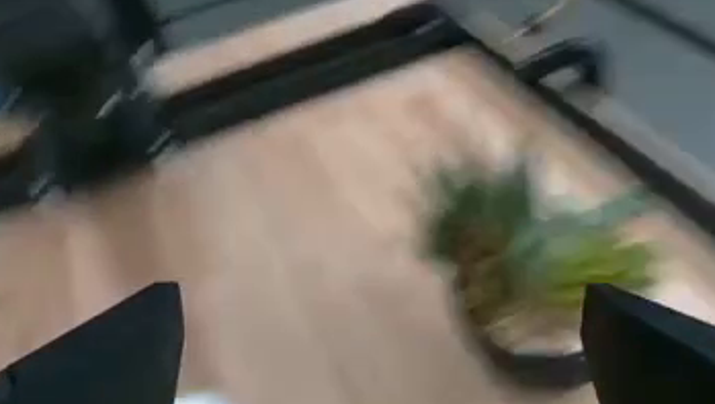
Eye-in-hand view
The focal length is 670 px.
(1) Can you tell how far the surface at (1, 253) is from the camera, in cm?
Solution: Around 53.4 centimeters.
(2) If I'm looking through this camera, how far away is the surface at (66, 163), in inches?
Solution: Around 22.8 inches.
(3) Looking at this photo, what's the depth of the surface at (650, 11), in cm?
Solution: Around 231.8 centimeters.
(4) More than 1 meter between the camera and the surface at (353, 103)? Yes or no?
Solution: No.
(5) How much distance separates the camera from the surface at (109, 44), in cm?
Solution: Around 54.8 centimeters.
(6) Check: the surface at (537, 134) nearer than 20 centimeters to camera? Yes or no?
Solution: No.
